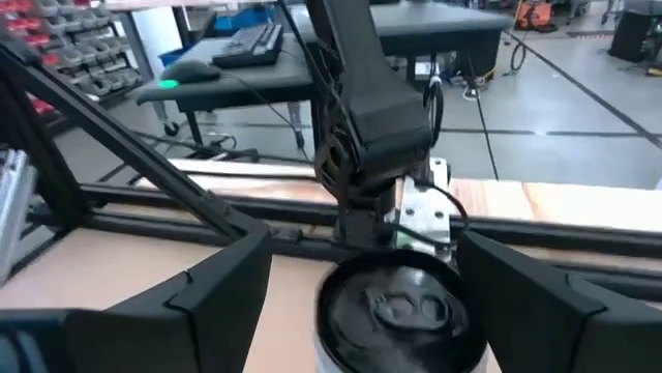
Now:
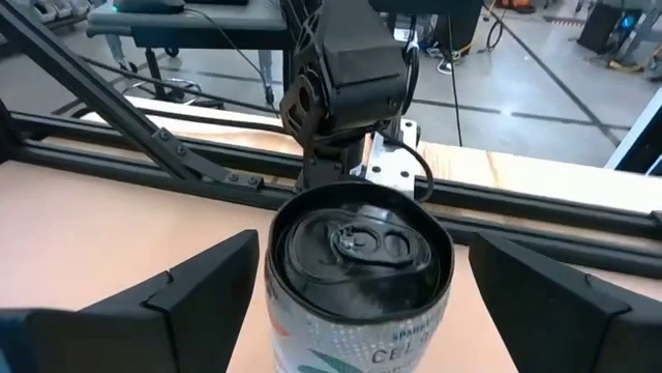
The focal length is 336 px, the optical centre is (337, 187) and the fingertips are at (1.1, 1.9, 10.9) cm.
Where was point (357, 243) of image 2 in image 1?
[396, 310]
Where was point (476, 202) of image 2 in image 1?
[515, 237]
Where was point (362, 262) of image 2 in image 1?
[401, 329]
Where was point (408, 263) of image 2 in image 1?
[444, 328]
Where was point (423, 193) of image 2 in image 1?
[459, 232]
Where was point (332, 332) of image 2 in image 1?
out of view
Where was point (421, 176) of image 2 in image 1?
[456, 215]
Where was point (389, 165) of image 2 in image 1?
[422, 206]
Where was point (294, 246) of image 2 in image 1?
[337, 314]
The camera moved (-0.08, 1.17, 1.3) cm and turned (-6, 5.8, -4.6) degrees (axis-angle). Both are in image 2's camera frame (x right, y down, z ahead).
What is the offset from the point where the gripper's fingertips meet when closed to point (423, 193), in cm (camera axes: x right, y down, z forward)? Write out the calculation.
Match in image 1: (459, 232)
Lens distortion: small
With the camera's turn undone = (459, 232) rotated by (6, -5.8, 4.6) degrees = (418, 204)
Shift in y = 204 - 193 = 11 px
Pixels from centre = 204 - 187 = 17 px
Depth = (focal length · move down - pixels from centre · move ahead) / shift = (336 · 1.17 - 17 · 1.3) / 11 = (393.12 - 22.1) / 11 = 371.02 / 11 = 33.7 cm
Right of the camera = (x - centre x) · depth / focal length = (423 - 337) · 33.7 / 336 = 8.6 cm
Down from the camera = (y - centre y) · depth / focal length = (193 - 187) · 33.7 / 336 = 0.6 cm
Offset = (right, down, depth) - fingertips = (8.6, 0.6, 33.7) - (1.1, 1.9, 10.9) = (7.5, -1.3, 22.8) cm
Would the fingertips close on that exact spot? no
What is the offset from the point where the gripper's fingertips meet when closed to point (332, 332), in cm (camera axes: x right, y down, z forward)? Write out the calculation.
Match in image 1: out of view, so can't triangulate
Depth ≈ 8.9 cm
Right of the camera = (x - centre x) · depth / focal length = (332 - 337) · 8.9 / 336 = -0.1 cm
Down from the camera = (y - centre y) · depth / focal length = (332 - 187) · 8.9 / 336 = 3.8 cm
Offset = (right, down, depth) - fingertips = (-0.1, 3.8, 8.9) - (1.1, 1.9, 10.9) = (-1.2, 1.9, -2.0) cm
Would the fingertips close on that exact spot? maybe
